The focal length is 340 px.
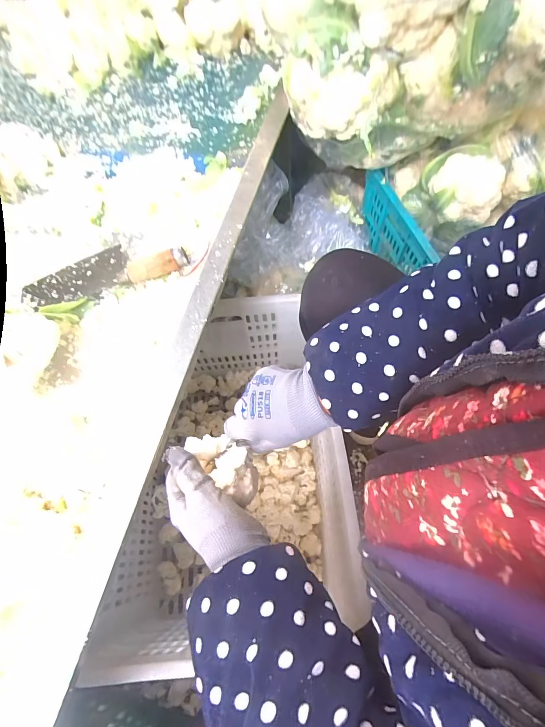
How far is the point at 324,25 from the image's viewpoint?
20.80 inches

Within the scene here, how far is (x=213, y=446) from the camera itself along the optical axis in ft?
1.168

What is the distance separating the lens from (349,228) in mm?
798

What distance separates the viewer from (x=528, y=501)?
5.49 inches

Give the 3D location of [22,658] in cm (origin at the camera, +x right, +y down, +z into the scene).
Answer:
(-21.1, 25.0, 28.9)

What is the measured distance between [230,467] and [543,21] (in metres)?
0.625

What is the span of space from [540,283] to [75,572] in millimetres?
457

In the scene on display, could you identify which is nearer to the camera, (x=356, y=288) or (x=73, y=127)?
(x=356, y=288)

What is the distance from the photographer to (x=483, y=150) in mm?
635

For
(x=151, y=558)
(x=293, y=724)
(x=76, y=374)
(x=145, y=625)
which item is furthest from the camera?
(x=151, y=558)

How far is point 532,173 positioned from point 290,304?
504mm

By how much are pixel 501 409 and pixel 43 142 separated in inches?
34.89

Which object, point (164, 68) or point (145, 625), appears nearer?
point (145, 625)

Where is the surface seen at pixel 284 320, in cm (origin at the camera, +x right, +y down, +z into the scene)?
(2.3, -8.3, 66.2)

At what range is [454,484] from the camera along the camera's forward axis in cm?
16.1

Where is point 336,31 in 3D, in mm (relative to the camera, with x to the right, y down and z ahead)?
(96, -495, 518)

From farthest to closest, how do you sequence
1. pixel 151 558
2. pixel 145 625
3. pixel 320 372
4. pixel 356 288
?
pixel 151 558, pixel 145 625, pixel 356 288, pixel 320 372

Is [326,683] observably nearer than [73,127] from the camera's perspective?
Yes

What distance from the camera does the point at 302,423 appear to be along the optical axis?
314mm

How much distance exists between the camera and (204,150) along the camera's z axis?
2.117 ft

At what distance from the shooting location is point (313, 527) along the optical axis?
2.096ft

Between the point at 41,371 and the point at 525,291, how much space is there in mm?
535

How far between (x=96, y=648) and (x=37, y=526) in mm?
203
